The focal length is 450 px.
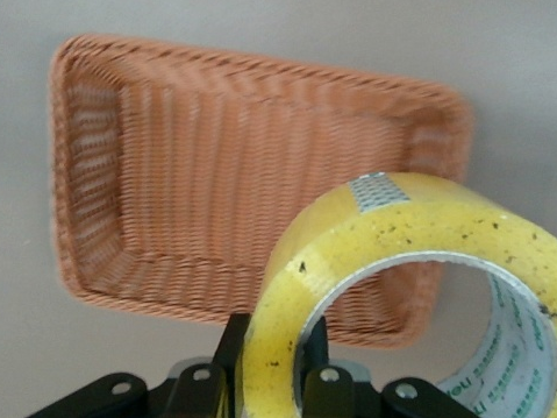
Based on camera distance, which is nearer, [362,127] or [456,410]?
[456,410]

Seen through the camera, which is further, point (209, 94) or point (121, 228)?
point (121, 228)

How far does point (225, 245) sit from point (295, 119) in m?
0.149

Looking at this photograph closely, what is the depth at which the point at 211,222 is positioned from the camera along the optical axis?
464mm

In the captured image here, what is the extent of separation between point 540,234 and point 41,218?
19.17 inches

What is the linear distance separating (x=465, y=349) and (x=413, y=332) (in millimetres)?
118

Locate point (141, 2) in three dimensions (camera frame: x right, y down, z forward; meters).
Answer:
(-0.125, -0.187, 0.406)

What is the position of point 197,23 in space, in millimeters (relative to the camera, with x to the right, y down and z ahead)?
(-74, -169, 407)

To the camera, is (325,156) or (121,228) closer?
(325,156)

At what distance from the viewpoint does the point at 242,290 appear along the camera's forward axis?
456 mm

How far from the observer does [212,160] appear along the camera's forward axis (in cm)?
44.2

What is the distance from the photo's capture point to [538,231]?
0.390 feet

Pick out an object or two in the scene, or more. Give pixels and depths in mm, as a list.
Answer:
- tape (441, 228): 120 mm
- basket (104, 193): 446 mm

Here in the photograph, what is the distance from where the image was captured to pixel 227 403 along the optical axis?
12.9cm

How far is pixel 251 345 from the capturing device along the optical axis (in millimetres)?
135

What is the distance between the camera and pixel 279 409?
5.44 inches

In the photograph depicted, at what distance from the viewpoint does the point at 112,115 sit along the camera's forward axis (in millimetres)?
429

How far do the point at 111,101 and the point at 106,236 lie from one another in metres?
0.135
